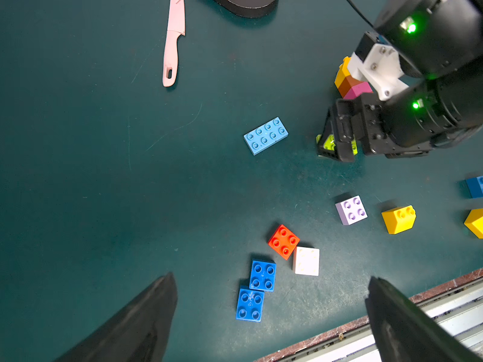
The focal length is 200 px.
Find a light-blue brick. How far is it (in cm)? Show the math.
Location: (270, 133)
Edge pixels: (248, 146), (283, 125)
Size in the image = √((283 − 248)² + (146 − 125)²) = 41 px
Real size ≈ 6.3 cm
Depth = focal length × real size / size in the image = 200 × 6.3 / 41 = 30.7 cm
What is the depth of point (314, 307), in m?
0.27
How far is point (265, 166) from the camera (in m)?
0.31
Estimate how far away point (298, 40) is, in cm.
36.9
